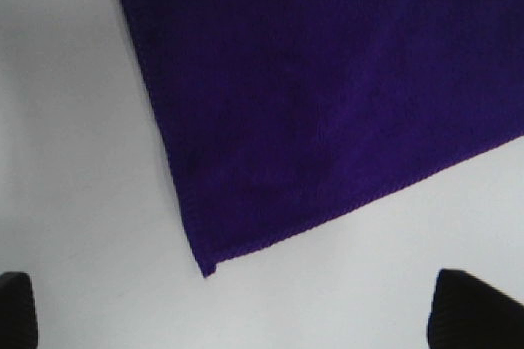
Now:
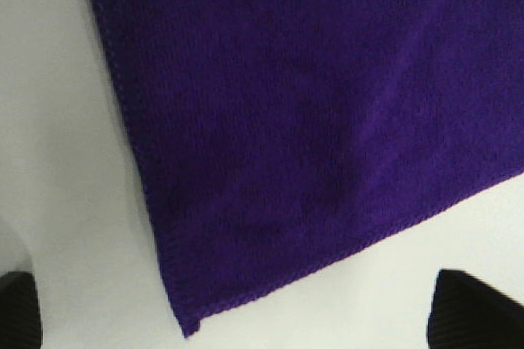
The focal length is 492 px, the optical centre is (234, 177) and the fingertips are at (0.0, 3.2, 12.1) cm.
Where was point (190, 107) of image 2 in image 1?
[201, 92]
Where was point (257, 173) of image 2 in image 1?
[257, 144]
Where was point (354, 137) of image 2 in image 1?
[338, 115]
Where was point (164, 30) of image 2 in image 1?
[180, 33]
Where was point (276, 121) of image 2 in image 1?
[271, 102]
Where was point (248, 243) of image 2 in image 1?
[253, 202]
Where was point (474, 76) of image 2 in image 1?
[445, 61]
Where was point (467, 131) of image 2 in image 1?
[442, 109]
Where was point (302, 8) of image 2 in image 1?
[288, 12]
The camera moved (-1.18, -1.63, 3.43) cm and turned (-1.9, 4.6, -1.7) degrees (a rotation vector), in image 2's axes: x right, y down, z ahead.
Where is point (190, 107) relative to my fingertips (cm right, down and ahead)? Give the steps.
Same point in image 1: (201, 92)
Lens distortion: small
With the camera's turn undone = (201, 92) rotated by (1.9, -4.6, 1.7) degrees = (164, 73)
Parallax in y = 73 - 107 = -34 px
Pixels from centre = 73 - 177 = -104 px
Depth = (focal length * move down - pixels from centre * move ahead) / parallax = (492 * (-1.63) - (-104) * 3.43) / (-34) = (-801.96 - (-356.72)) / (-34) = -445.24 / (-34) = 13.1 cm
Right of the camera = (x - centre x) * depth / focal length = (190 - 234) * 13.1 / 492 = -1.2 cm
Down from the camera = (y - centre y) * depth / focal length = (107 - 177) * 13.1 / 492 = -1.9 cm
Offset = (right, down, depth) - fingertips = (-1.2, -1.9, 13.1) - (0.0, 3.2, 12.1) = (-1.2, -5.1, 1.0) cm
Between the fingers? no
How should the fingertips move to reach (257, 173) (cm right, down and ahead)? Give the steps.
Same point in image 1: (257, 144)
Lens distortion: small
With the camera's turn undone = (257, 144) rotated by (1.9, -4.6, 1.7) degrees = (219, 128)
Parallax in y = 128 - 173 = -45 px
Pixels from centre = 128 - 177 = -49 px
Depth = (focal length * move down - pixels from centre * move ahead) / parallax = (492 * (-1.63) - (-49) * 3.43) / (-45) = (-801.96 - (-168.07)) / (-45) = -633.89 / (-45) = 14.1 cm
Right of the camera = (x - centre x) * depth / focal length = (257 - 234) * 14.1 / 492 = 0.7 cm
Down from the camera = (y - centre y) * depth / focal length = (173 - 177) * 14.1 / 492 = -0.1 cm
Offset = (right, down, depth) - fingertips = (0.7, -0.1, 14.1) - (0.0, 3.2, 12.1) = (0.7, -3.3, 2.0) cm
Between the fingers? no
